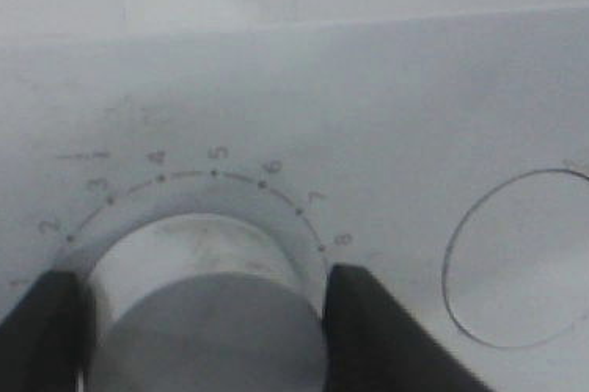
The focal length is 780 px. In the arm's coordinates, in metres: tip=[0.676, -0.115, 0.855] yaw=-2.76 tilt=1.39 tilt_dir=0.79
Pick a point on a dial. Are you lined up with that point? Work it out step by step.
Dial: at (204, 356)
Going straight down, the gripper lands at: (195, 331)
Gap right in the image: about 0.008 m
Gap up in the image: about 0.006 m, after correcting for the viewing angle (in raw pixels, the point is below the landing spot)
Image right, in the arm's axes = (cos(yaw), sin(yaw)) = (cos(-2.76), sin(-2.76)) = (-0.928, -0.372)
Image up, in the arm's axes = (-sin(yaw), cos(yaw)) = (0.372, -0.928)
Move = gap right * image right + gap up * image up = 0.008 * (-0.928, -0.372) + 0.006 * (0.372, -0.928) = (-0.005, -0.009) m
Goal = tip + move = (0.676, -0.115) + (-0.005, -0.009) = (0.671, -0.124) m
Length of the move = sqrt((-0.005)^2 + (-0.009)^2) = 0.010 m
Lined up (within 0.02 m)? 0.010 < 0.02, so yes
